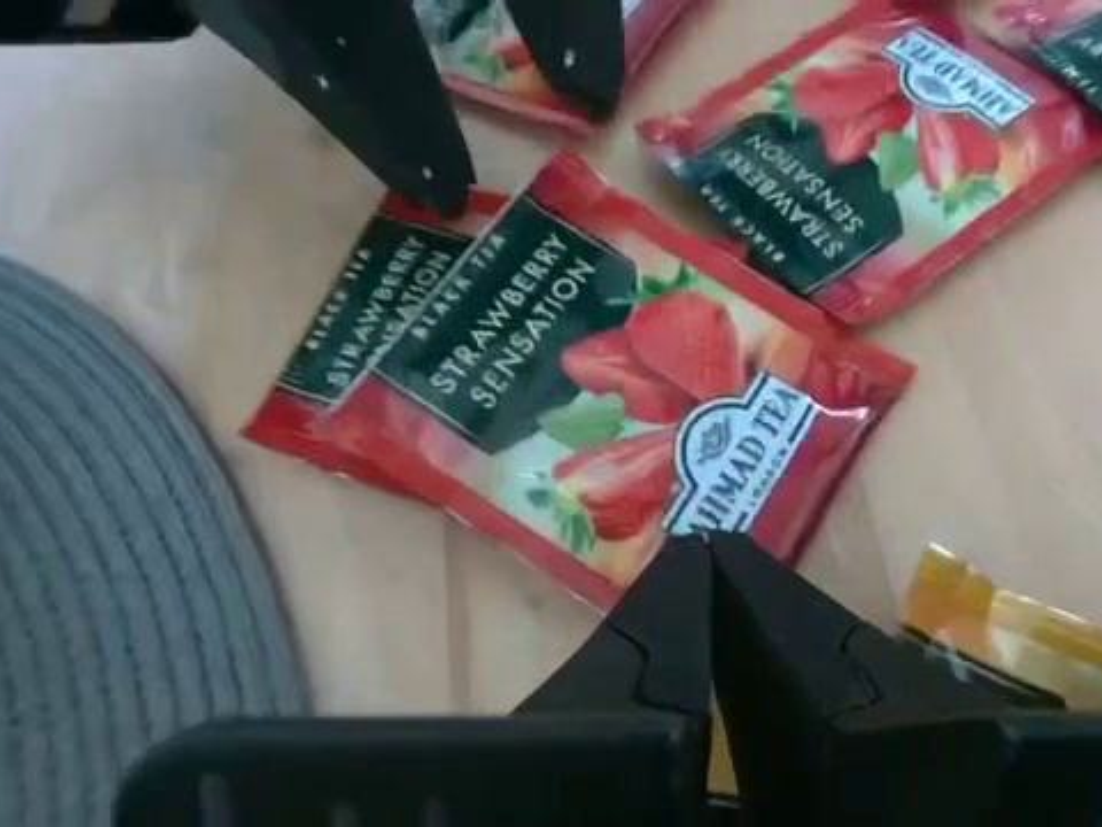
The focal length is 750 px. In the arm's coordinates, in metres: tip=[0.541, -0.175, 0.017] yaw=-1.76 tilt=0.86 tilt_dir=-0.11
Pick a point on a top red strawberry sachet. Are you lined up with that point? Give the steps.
Top red strawberry sachet: at (751, 497)
Where the gripper would land, going straight down: (702, 583)
Offset right in the picture ≈ 0.008 m
Offset up in the picture ≈ 0.011 m
Picture right, in the arm's axes = (cos(yaw), sin(yaw)) = (cos(-1.76), sin(-1.76)) = (-0.188, -0.982)
Picture up, in the arm's axes = (-sin(yaw), cos(yaw)) = (0.982, -0.188)
Move = offset right × picture right + offset up × picture up = 0.008 × (-0.188, -0.982) + 0.011 × (0.982, -0.188) = (0.009, -0.010) m
Goal = tip + move = (0.541, -0.175) + (0.009, -0.010) = (0.550, -0.185) m
Distance to move = √(0.009² + (-0.010)²) = 0.013 m
Lined up (within 0.02 m)? 0.013 < 0.02, so yes
